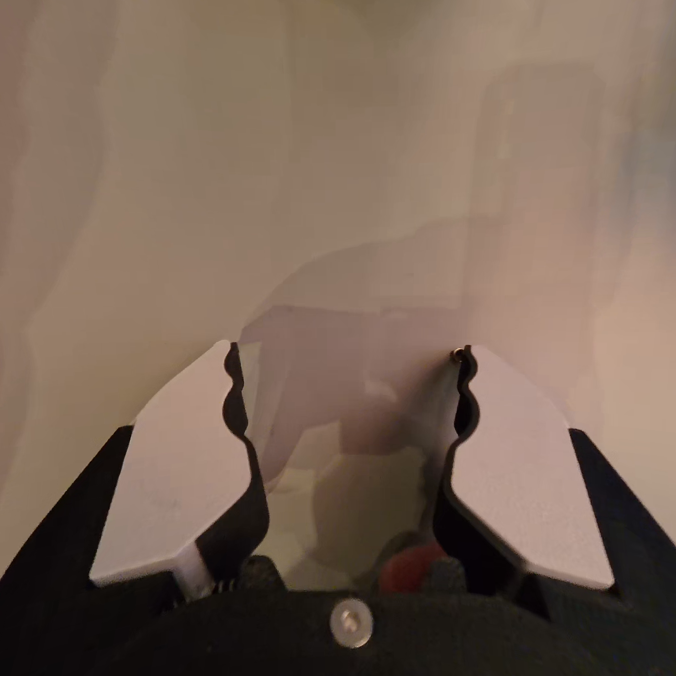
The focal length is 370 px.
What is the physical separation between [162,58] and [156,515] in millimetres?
197

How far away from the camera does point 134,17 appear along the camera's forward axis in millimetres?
182

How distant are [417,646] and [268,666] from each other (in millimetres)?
19

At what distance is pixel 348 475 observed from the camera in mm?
139

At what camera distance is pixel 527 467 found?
0.075 m

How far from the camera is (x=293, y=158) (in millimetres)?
165

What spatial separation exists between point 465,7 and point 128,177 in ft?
0.545

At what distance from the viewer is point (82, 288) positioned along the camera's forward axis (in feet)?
0.525

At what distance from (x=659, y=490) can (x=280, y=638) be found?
0.154 metres

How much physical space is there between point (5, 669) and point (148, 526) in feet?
0.075

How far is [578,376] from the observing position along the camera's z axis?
0.140 meters

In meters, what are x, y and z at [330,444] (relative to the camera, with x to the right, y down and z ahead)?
(-0.003, 0.043, 0.141)

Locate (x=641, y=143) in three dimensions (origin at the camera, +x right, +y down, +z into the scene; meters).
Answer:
(0.127, -0.080, 0.155)

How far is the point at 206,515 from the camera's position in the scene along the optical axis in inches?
2.61

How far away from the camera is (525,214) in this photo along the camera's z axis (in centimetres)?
15.3

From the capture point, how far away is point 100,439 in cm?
14.8

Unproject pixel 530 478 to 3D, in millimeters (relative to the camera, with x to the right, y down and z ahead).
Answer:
(40, 29, 72)

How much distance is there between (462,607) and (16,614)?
65mm
